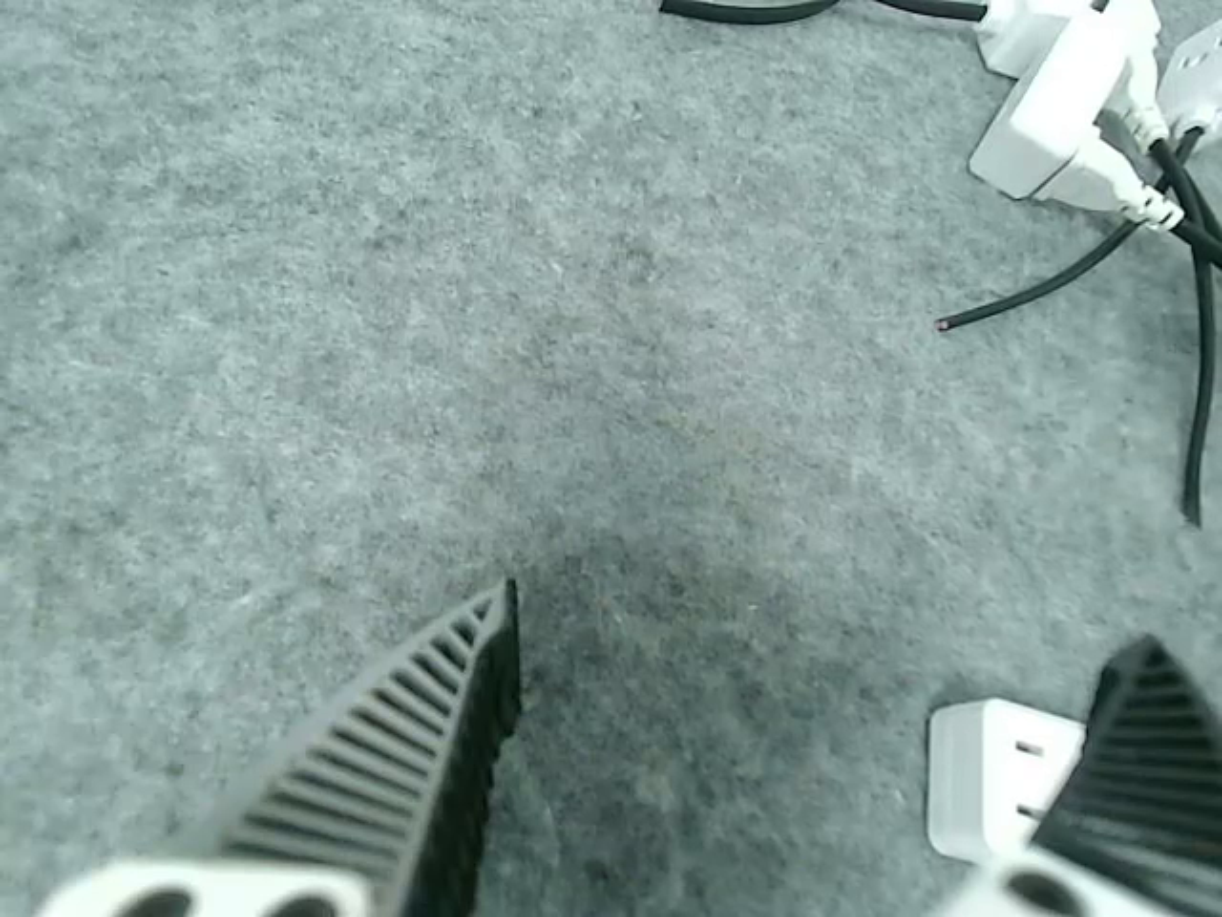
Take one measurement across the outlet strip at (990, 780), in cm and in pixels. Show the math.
Actual size ≈ 3.1 cm
Edge pixels: (967, 860), (1013, 702)
Size in the image = √((1013 - 967)² + (860 - 702)²) = 165 px
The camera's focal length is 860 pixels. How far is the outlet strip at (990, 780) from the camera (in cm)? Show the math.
Distance = focal length · actual size / size in the image = 860 · 3.1 / 165 = 16.2 cm
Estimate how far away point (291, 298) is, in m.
0.183
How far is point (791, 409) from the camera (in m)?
0.210
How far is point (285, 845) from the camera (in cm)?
7.9
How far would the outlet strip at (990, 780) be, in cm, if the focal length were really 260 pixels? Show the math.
Distance = focal length · actual size / size in the image = 260 · 3.1 / 165 = 4.9 cm
